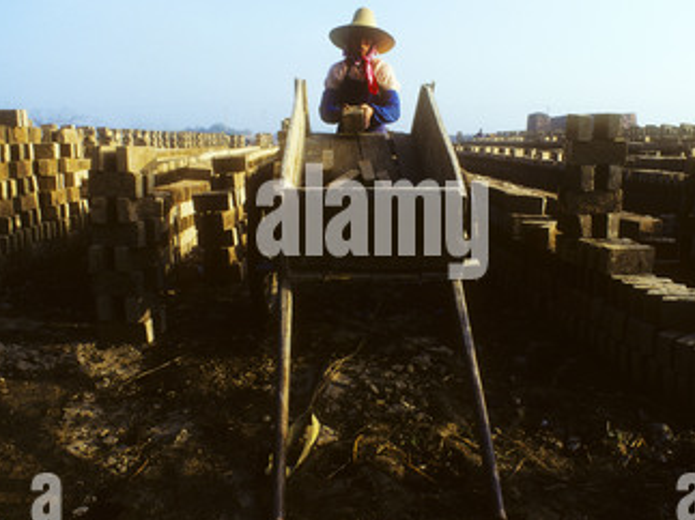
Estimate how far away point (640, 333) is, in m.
4.406
